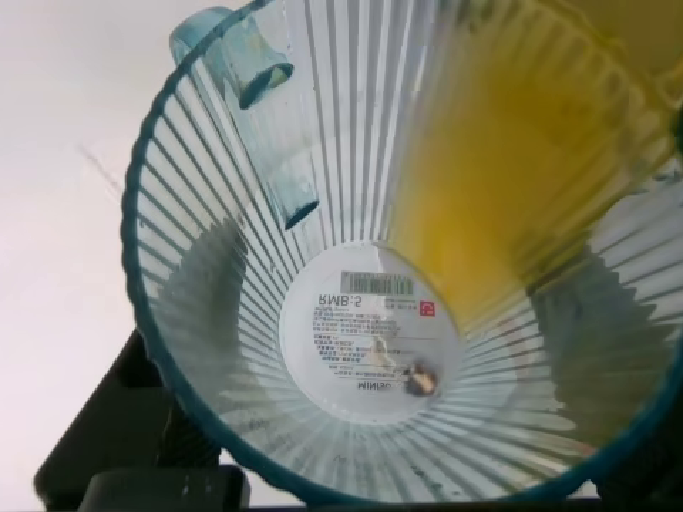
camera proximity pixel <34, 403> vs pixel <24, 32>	pixel <24, 32>
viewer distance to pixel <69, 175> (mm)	272
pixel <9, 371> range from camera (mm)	287
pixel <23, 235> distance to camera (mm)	275
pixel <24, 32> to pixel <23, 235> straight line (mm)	115
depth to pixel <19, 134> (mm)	264
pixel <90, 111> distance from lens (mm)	267
